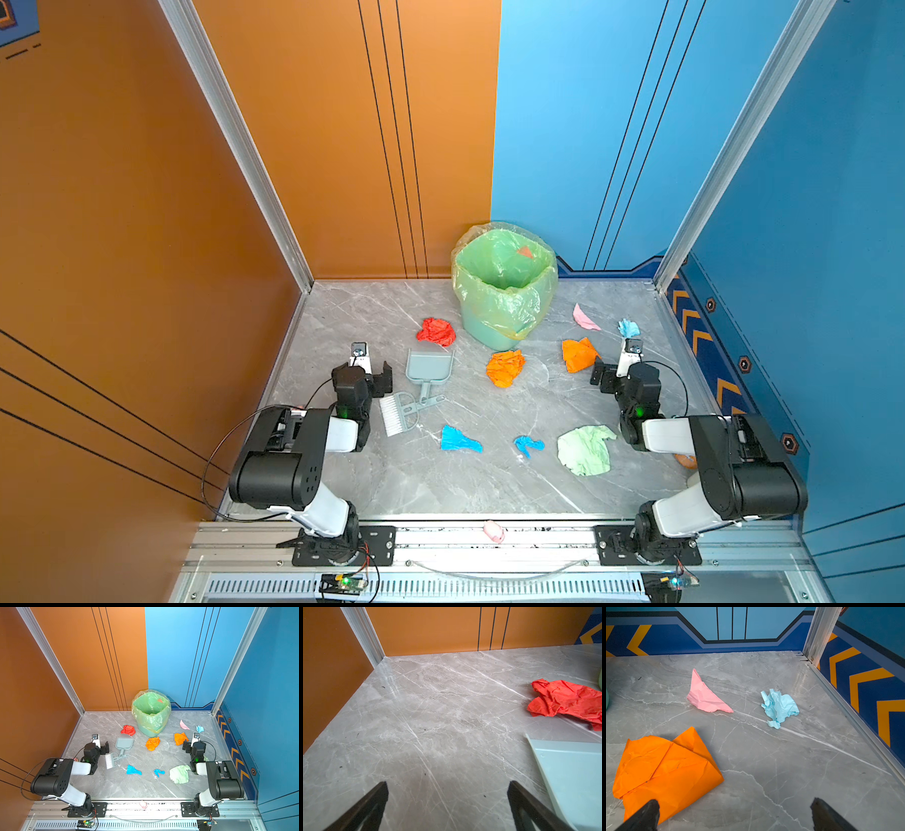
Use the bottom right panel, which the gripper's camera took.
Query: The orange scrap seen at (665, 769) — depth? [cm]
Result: Depth: 15.5cm.
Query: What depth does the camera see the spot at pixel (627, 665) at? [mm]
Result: The spot at pixel (627, 665) sits about 308mm away.
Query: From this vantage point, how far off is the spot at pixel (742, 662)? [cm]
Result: About 36.7cm.
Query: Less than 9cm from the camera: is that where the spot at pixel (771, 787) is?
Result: No.
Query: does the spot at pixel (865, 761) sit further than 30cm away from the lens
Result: No.
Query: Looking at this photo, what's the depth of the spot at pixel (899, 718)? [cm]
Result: 29.9cm, roughly.
